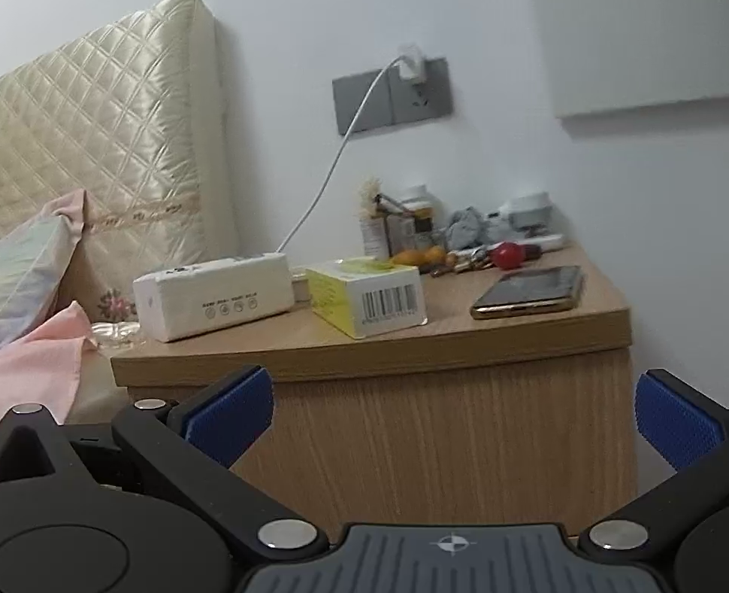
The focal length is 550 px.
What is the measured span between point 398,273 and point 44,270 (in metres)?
0.59

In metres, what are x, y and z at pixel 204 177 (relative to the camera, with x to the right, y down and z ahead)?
(-0.237, -0.167, 0.791)

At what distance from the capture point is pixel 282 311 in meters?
0.54

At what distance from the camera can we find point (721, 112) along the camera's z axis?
0.64m

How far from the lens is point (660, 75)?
0.64 m

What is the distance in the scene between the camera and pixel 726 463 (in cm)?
6.6

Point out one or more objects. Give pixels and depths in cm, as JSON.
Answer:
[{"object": "phone", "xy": [530, 293], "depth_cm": 37.7}]

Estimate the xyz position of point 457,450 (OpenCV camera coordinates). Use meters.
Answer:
(0.061, 0.106, 0.374)

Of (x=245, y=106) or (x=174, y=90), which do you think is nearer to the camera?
(x=174, y=90)

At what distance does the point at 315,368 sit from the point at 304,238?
0.50 meters

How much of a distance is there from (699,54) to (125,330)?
0.86 metres

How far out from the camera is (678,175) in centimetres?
68.0

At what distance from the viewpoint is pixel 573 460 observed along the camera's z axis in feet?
1.16

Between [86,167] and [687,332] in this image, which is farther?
[86,167]

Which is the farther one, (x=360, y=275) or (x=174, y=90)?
(x=174, y=90)

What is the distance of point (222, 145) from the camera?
0.84 meters

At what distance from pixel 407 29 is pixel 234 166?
0.34 meters

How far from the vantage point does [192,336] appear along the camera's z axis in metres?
0.48
